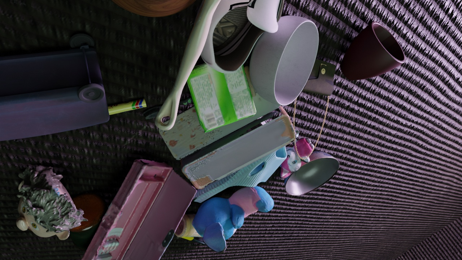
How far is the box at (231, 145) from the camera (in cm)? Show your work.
Edges: (185, 176), (290, 121)
Actual size ≈ 21.3 cm
Size in the image = √((290 - 185)² + (176 - 121)²) = 119 px
Focal length ≈ 330 px
Depth = focal length × actual size / size in the image = 330 × 21.3 / 119 = 59.1 cm
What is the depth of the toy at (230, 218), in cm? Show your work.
Edges: (203, 242), (264, 189)
Actual size ≈ 18.0 cm
Size in the image = √((264 - 203)² + (242 - 189)²) = 81 px
Depth = focal length × actual size / size in the image = 330 × 18.0 / 81 = 73.3 cm
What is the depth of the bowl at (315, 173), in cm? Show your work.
Edges: (290, 195), (331, 155)
Actual size ≈ 14.1 cm
Size in the image = √((331 - 290)² + (195 - 155)²) = 57 px
Depth = focal length × actual size / size in the image = 330 × 14.1 / 57 = 81.6 cm
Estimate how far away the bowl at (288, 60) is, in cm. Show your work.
Edges: (300, 16), (266, 100)
Actual size ≈ 13.9 cm
Size in the image = √((300 - 266)² + (100 - 16)²) = 91 px
Depth = focal length × actual size / size in the image = 330 × 13.9 / 91 = 50.4 cm
